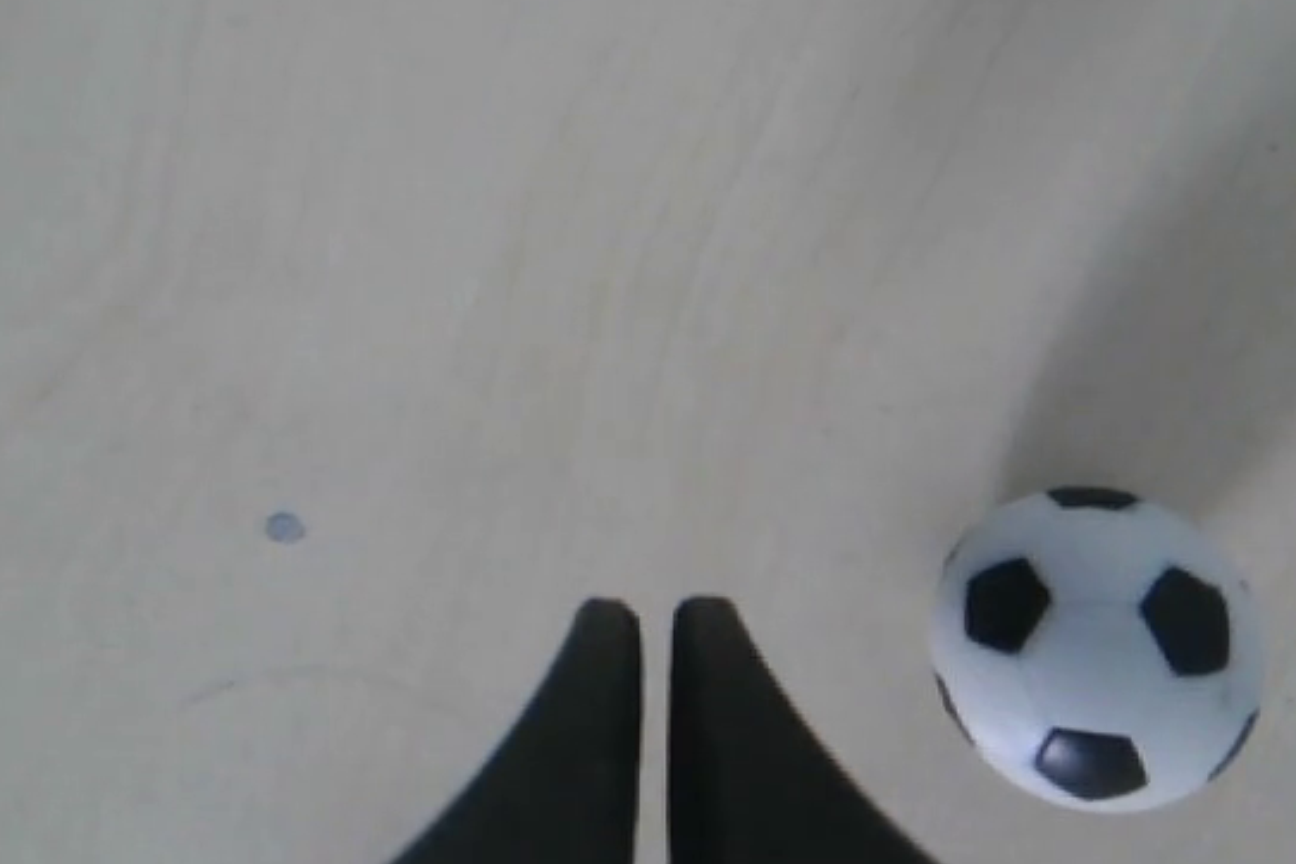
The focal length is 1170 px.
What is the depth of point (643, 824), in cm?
10.6
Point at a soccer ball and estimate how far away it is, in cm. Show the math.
Location: (1099, 659)
Edge pixels: (1097, 490), (1097, 810)
Size in pixels = 810 - 490 = 320 px
Real size ≈ 3.3 cm
Depth = focal length * real size / size in pixels = 1170 * 3.3 / 320 = 12.1 cm
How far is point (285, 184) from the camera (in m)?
0.14
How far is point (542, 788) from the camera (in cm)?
8.1
